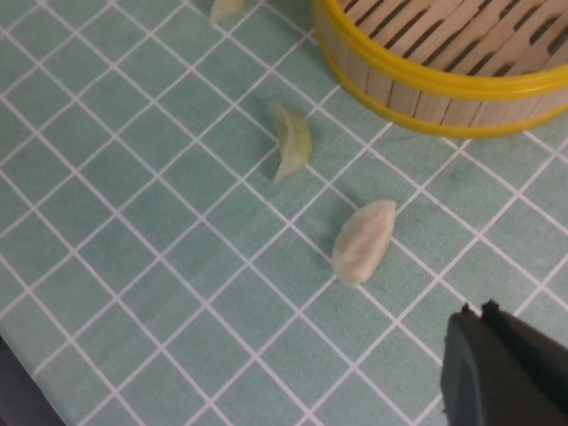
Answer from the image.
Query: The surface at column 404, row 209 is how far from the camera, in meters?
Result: Somewhere near 0.367 meters.
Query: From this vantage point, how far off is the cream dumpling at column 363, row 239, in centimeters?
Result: It's 34.2 centimeters away.
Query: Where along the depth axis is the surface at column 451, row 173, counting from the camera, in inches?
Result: 14.7 inches or so.
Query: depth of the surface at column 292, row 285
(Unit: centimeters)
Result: 35.5 centimeters, roughly.
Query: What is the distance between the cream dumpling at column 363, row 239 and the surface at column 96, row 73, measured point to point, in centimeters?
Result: Looks like 24.9 centimeters.
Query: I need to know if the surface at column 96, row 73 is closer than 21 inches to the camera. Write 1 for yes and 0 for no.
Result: 1
